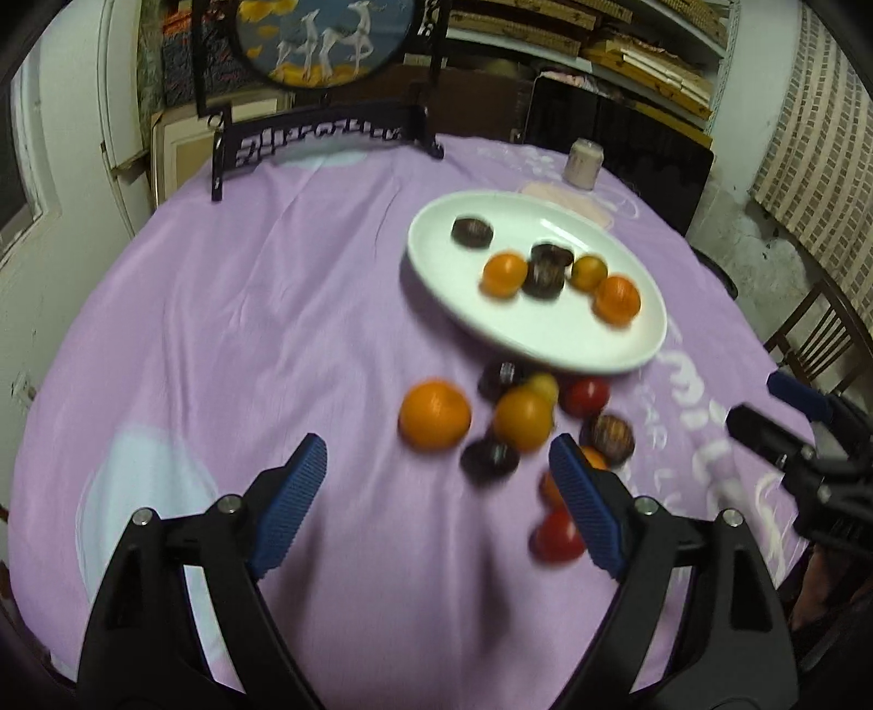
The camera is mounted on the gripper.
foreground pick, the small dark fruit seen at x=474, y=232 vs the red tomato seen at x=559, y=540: the red tomato
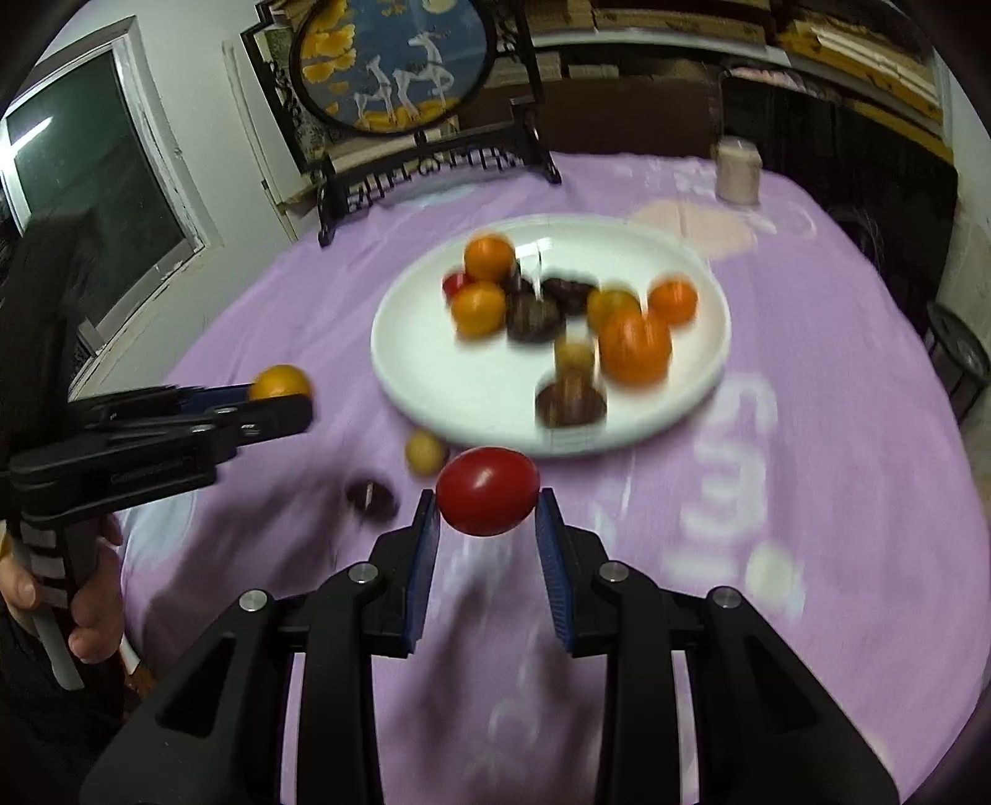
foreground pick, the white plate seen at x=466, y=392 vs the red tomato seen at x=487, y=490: the red tomato
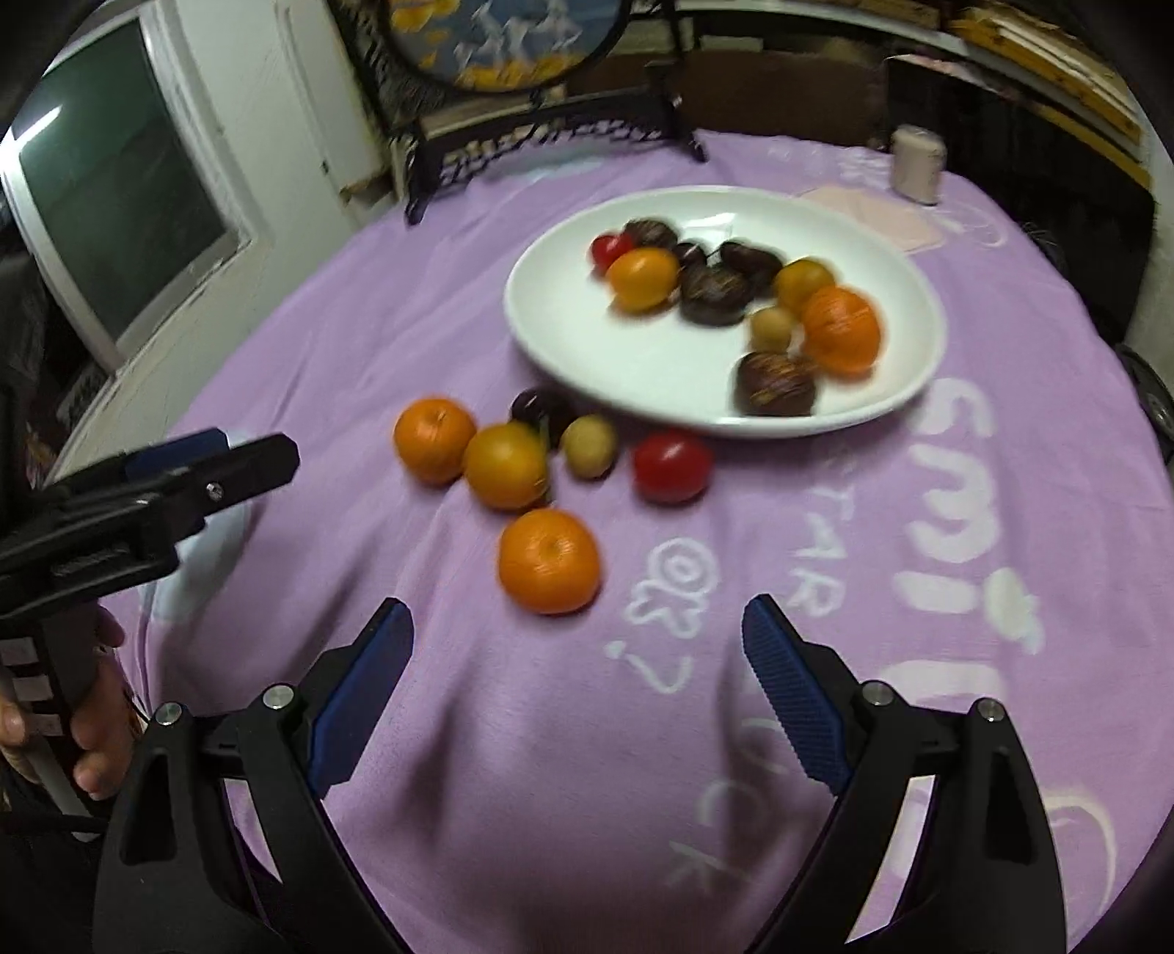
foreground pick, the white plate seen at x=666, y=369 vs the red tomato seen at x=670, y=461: the red tomato
